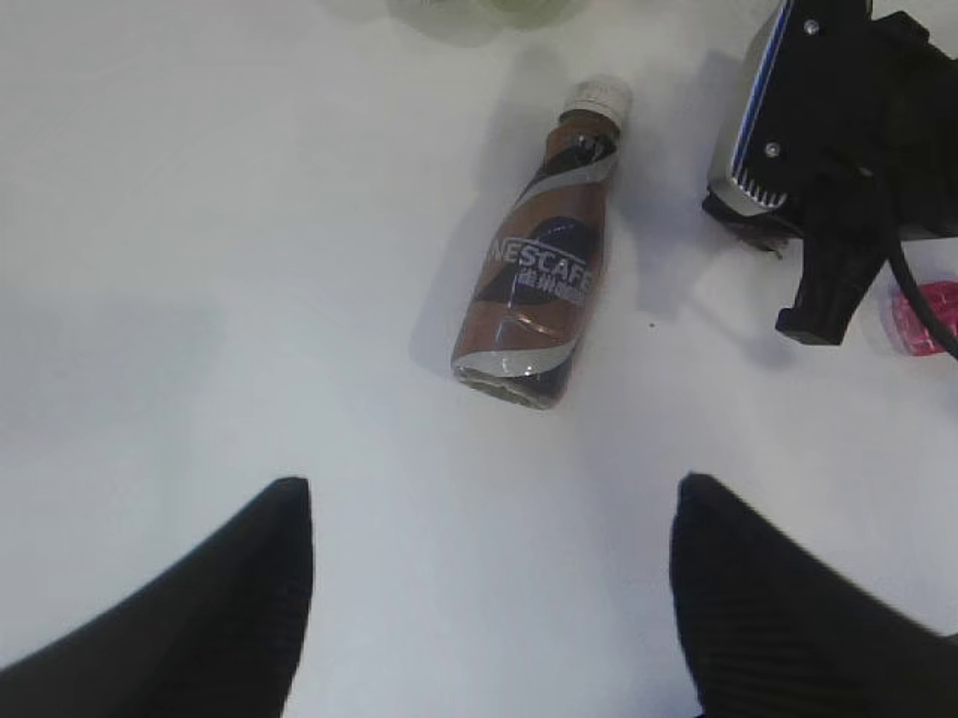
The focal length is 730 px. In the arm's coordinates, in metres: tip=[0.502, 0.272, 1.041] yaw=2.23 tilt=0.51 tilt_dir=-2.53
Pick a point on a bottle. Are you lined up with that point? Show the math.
Bottle: at (536, 284)
Spot straight below the gripper: (472, 467)
Offset right in the image ≈ 0.028 m
Offset up in the image ≈ 0.086 m
Image right, in the arm's axes = (cos(yaw), sin(yaw)) = (cos(2.23), sin(2.23)) = (-0.612, 0.790)
Image up, in the arm's axes = (-sin(yaw), cos(yaw)) = (-0.790, -0.612)
Move = offset right × image right + offset up × image up = 0.028 × (-0.612, 0.790) + 0.086 × (-0.790, -0.612) = (-0.085, -0.031) m
New position = tip + move = (0.502, 0.272) + (-0.085, -0.031) = (0.417, 0.241) m
Length of the move = √((-0.085)² + (-0.031)²) = 0.090 m
Lined up (within 0.02 m)? 0.090 ≥ 0.02, so no
